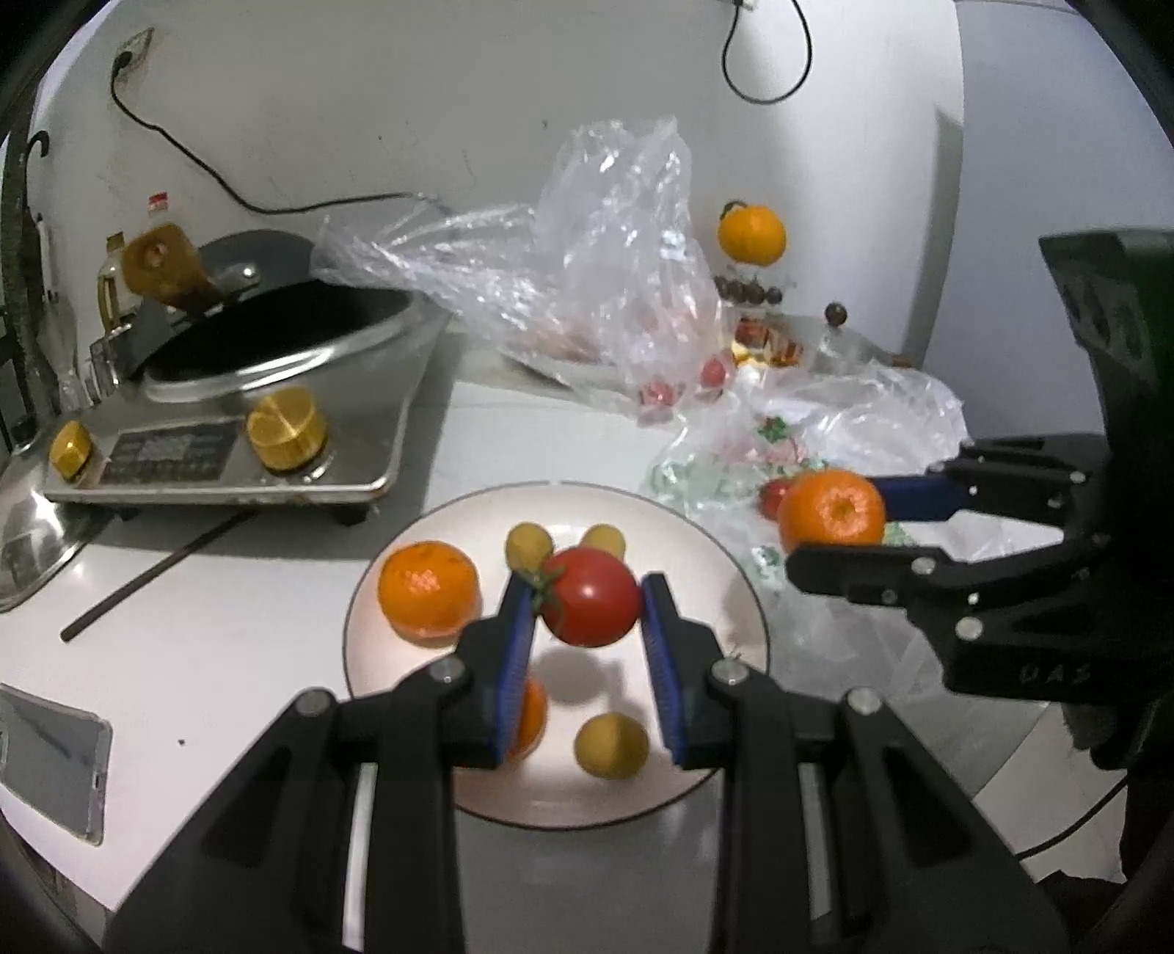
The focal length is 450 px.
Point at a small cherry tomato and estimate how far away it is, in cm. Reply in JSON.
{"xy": [593, 601], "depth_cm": 10.6}
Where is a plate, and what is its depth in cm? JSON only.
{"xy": [544, 789], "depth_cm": 13.0}
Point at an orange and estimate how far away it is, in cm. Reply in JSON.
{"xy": [825, 505], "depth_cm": 13.3}
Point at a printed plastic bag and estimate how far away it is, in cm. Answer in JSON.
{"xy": [593, 286], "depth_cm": 34.5}
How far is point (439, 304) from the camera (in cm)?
36.0
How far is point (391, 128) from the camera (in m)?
0.432
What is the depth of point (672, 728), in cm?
7.0
